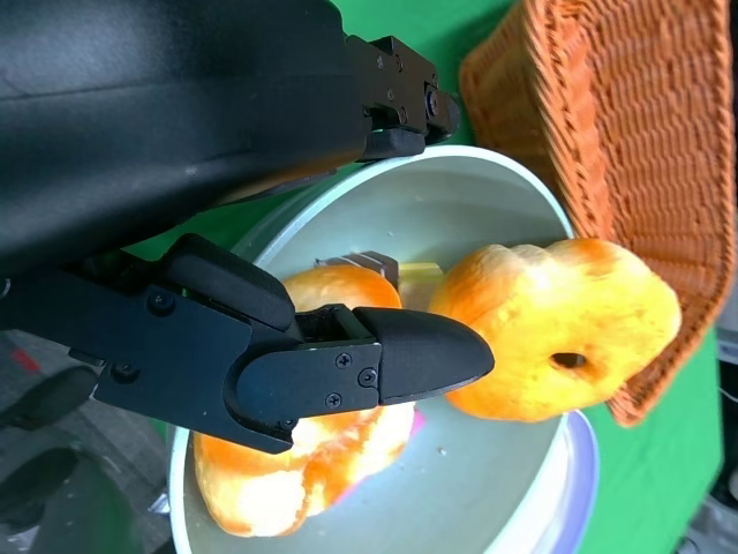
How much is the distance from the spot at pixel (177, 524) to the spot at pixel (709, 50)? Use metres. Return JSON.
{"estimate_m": 0.391}
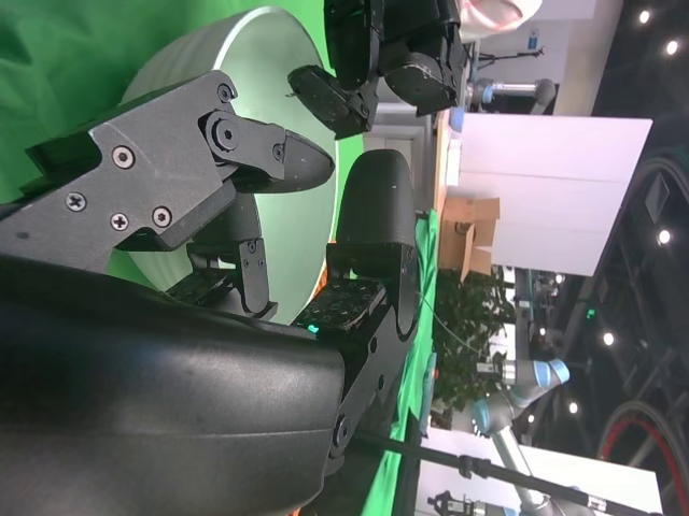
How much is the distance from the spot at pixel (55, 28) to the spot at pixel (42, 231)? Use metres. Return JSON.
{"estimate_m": 0.189}
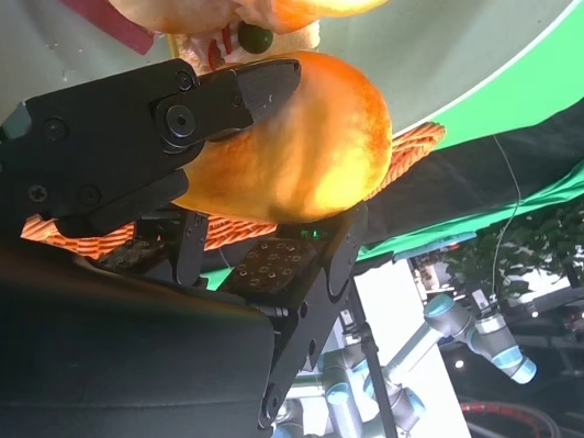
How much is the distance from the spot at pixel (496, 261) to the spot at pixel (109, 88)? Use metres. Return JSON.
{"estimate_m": 4.202}
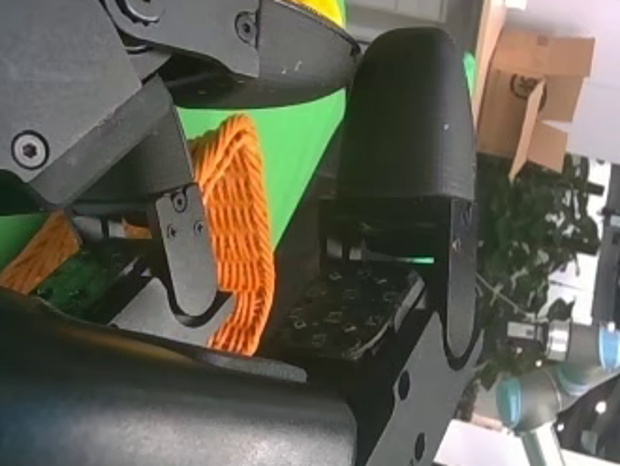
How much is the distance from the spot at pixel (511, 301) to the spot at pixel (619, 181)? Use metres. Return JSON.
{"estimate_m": 1.718}
